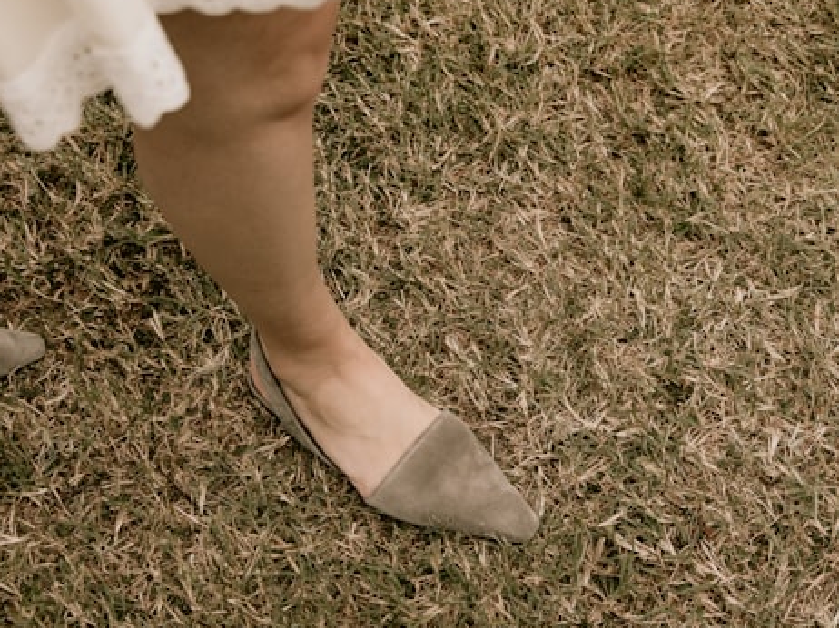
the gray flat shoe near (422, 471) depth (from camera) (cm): 101.0
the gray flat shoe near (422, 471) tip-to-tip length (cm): 23.5
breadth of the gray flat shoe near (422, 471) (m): 0.083
